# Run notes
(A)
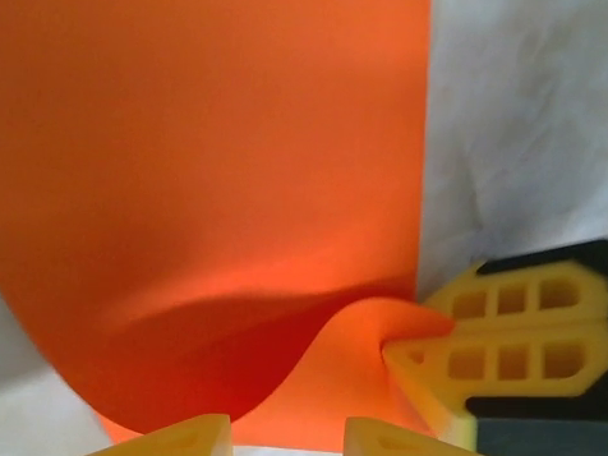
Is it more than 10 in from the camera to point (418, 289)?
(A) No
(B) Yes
A
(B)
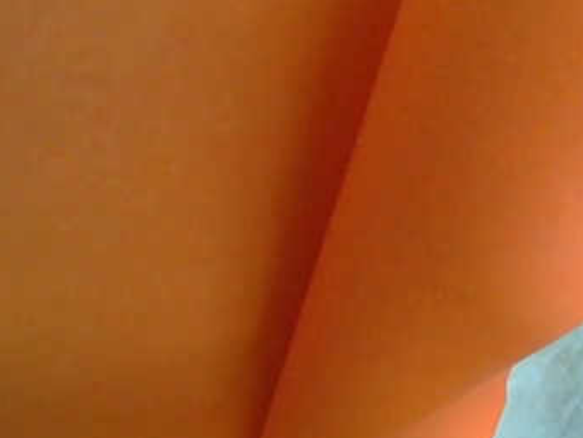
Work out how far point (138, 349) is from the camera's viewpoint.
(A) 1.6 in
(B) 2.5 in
B
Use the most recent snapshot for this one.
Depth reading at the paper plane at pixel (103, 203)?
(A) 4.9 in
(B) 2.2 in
B
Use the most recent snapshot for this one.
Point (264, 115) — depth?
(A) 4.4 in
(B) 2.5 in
B
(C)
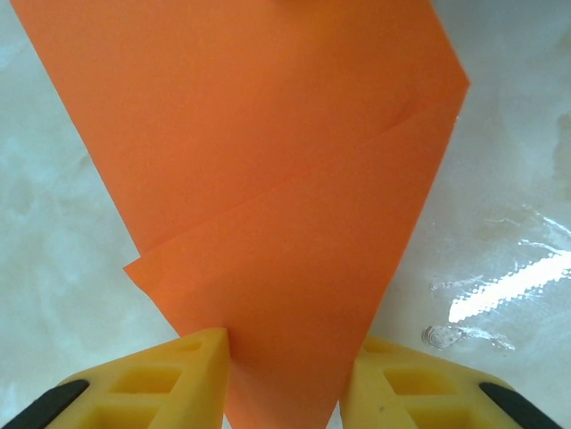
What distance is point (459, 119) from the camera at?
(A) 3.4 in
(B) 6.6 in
A
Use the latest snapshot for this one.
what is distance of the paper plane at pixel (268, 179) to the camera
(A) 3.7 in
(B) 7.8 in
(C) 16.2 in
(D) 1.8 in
A
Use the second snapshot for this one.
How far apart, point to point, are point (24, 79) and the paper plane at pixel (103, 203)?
0.4 in
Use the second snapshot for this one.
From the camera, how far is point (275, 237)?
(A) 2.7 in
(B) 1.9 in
A
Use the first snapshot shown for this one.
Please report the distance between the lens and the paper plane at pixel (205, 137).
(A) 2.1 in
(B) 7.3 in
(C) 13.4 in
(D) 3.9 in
D
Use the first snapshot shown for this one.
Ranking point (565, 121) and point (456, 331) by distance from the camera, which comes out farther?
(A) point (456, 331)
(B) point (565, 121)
B
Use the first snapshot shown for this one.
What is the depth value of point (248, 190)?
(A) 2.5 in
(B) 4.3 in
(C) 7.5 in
B
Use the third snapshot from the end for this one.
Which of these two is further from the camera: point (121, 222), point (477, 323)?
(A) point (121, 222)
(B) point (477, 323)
B
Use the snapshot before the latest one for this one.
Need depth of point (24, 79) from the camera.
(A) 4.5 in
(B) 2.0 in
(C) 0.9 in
B
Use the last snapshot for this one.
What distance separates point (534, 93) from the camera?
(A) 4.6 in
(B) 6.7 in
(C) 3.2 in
C
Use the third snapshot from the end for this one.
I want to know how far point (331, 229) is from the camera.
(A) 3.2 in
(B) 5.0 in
B
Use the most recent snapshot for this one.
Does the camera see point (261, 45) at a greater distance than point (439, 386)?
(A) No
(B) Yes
B
